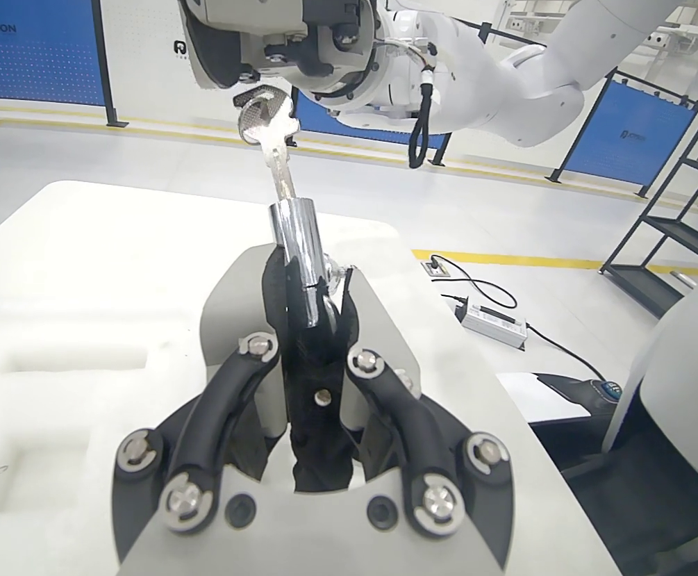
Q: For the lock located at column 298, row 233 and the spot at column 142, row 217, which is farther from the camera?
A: The spot at column 142, row 217
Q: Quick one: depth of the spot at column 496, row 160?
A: Approximately 3648 millimeters
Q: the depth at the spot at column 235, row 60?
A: Approximately 115 millimeters
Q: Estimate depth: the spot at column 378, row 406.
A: Approximately 80 millimeters
